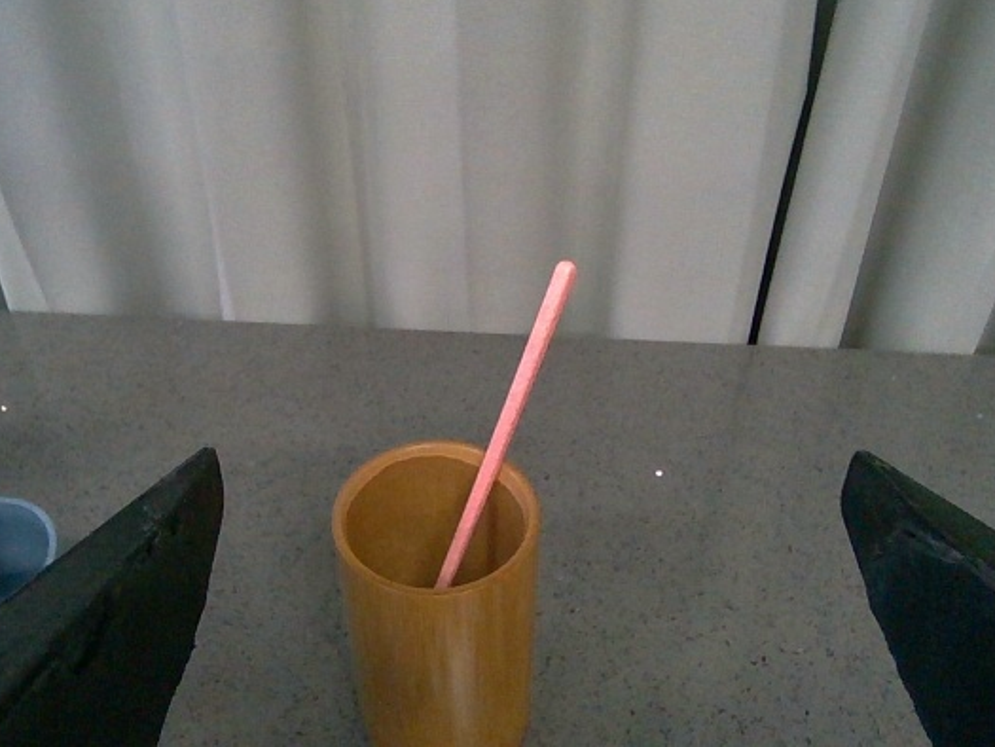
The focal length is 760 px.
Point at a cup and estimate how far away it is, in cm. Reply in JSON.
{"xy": [440, 656], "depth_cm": 27.6}
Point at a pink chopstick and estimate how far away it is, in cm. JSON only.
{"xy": [561, 277], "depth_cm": 27.3}
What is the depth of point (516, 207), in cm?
59.1
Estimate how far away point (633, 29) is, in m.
0.522
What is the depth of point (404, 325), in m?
0.662
